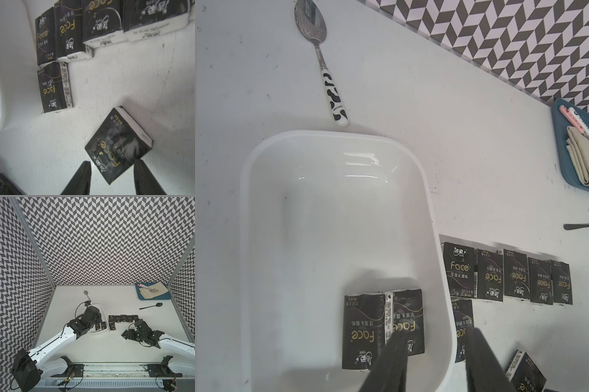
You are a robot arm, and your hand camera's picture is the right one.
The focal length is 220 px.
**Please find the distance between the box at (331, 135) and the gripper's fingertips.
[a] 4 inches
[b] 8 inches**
[b]

